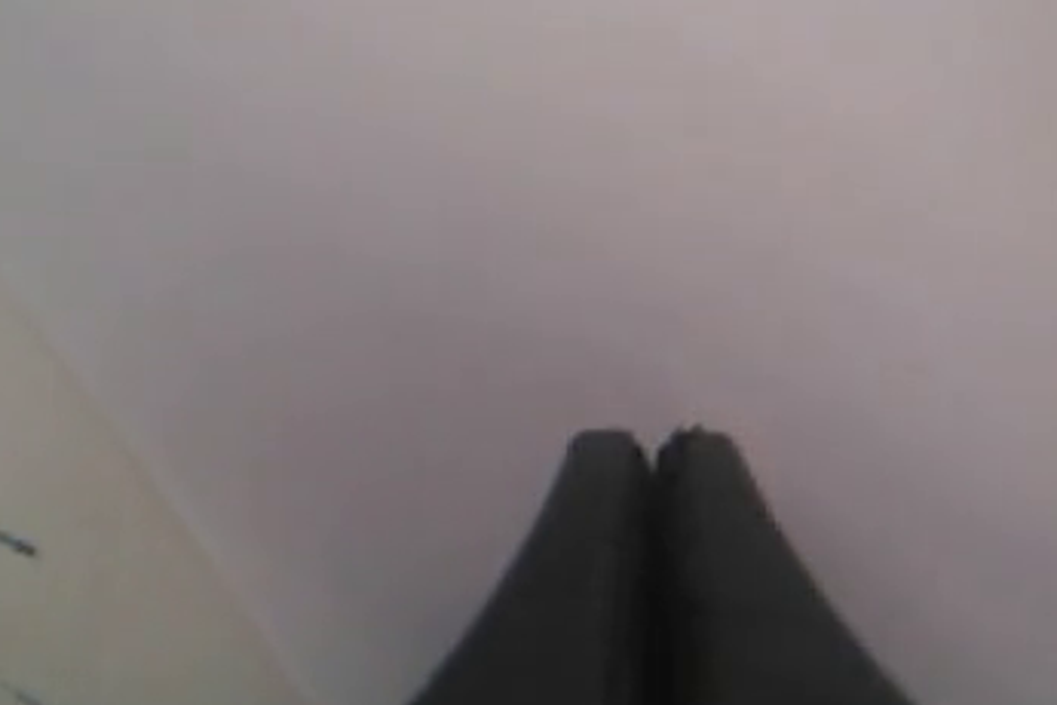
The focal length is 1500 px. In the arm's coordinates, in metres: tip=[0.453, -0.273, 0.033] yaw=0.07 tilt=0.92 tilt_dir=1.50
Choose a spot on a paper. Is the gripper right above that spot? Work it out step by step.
Paper: at (666, 90)
Spot straight below the gripper: (622, 588)
Gap right in the picture ≈ 0.005 m
Gap up in the picture ≈ 0.051 m
Picture right, in the arm's axes = (cos(yaw), sin(yaw)) = (cos(0.07), sin(0.07)) = (0.998, 0.070)
Picture up, in the arm's axes = (-sin(yaw), cos(yaw)) = (-0.070, 0.998)
Move = gap right × picture right + gap up × picture up = 0.005 × (0.998, 0.070) + 0.051 × (-0.070, 0.998) = (0.001, 0.051) m
New position = tip + move = (0.453, -0.273) + (0.001, 0.051) = (0.454, -0.222) m
Distance to move = √(0.001² + 0.051²) = 0.051 m
Lined up (within 0.02 m)? 0.051 ≥ 0.02, so no
